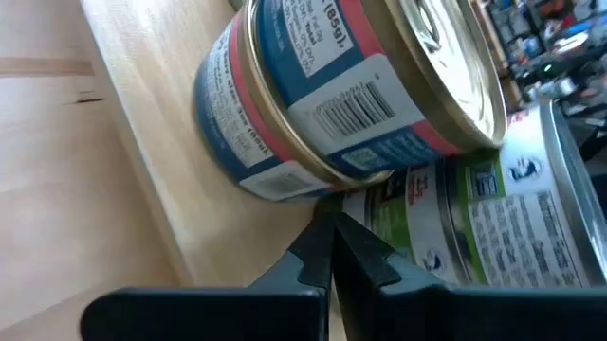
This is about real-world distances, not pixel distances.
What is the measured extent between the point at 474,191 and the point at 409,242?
3.1cm

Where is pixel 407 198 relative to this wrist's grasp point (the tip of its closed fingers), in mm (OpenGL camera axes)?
(32, 8, -19)

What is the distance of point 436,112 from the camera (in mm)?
89

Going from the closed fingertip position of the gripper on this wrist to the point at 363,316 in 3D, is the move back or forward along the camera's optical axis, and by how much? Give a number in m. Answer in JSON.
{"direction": "back", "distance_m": 0.042}

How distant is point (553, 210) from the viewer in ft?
0.317

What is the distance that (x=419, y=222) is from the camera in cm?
12.1

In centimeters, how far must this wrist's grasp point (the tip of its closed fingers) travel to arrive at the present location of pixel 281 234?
5.0

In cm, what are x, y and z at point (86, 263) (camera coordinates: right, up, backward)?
(-8.6, -3.6, -11.9)

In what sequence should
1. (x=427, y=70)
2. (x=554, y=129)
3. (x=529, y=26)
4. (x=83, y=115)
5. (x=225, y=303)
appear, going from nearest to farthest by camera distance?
1. (x=225, y=303)
2. (x=427, y=70)
3. (x=554, y=129)
4. (x=83, y=115)
5. (x=529, y=26)

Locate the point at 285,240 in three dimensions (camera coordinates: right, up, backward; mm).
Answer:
(-10, -33, -153)

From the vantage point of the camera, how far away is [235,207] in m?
0.140

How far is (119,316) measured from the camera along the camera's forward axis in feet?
0.116

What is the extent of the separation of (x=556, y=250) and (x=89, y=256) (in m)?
0.166

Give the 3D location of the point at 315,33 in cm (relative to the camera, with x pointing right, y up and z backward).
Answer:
(0.3, 4.2, -9.1)

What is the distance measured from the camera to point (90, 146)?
132 millimetres

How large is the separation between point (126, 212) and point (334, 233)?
0.323ft

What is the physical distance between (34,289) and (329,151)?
11.5 centimetres

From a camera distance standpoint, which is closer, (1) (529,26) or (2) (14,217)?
(2) (14,217)

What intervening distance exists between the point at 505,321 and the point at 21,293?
141 mm

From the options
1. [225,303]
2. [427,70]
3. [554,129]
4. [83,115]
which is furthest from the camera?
[83,115]

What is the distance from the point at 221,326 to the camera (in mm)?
36

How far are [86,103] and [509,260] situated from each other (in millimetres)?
180

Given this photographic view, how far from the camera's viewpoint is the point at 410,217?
12.4cm

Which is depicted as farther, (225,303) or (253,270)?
(253,270)

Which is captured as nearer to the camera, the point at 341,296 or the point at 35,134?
the point at 341,296

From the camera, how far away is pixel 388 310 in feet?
0.176

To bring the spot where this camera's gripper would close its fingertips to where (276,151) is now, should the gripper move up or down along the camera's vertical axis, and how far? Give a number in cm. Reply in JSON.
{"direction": "up", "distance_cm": 2.7}
